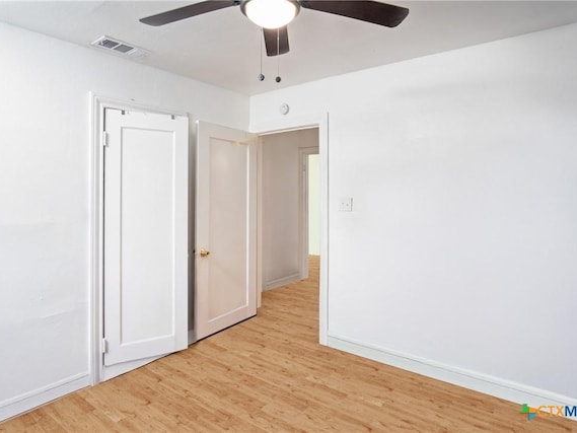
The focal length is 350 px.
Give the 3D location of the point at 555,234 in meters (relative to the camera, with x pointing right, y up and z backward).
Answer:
(1.74, -0.12, -2.34)

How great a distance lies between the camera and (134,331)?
9.41 ft

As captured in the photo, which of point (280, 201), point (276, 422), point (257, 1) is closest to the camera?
point (257, 1)

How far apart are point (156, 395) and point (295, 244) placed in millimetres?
3611

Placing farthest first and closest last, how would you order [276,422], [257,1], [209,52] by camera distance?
[209,52] → [276,422] → [257,1]

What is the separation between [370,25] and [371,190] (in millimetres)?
1276

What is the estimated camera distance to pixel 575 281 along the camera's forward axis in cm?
228

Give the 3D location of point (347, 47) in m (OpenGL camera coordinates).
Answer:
(0.44, 1.27, -2.64)

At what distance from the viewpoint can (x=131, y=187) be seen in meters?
2.81

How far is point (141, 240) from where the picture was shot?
2880 millimetres

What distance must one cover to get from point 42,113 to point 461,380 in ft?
11.7

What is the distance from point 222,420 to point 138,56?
273cm

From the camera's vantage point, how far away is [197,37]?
245 cm

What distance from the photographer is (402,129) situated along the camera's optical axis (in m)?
2.91

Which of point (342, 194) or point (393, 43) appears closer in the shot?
point (393, 43)

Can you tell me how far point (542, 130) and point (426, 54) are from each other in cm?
100

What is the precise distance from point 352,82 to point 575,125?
5.42 feet

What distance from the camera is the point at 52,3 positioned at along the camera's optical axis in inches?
78.5

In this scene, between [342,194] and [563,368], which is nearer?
[563,368]

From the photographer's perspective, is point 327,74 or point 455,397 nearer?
point 455,397

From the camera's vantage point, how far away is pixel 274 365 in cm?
294

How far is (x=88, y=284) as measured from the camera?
2629 millimetres

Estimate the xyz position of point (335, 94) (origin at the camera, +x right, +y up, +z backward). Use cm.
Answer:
(43, 112, -327)
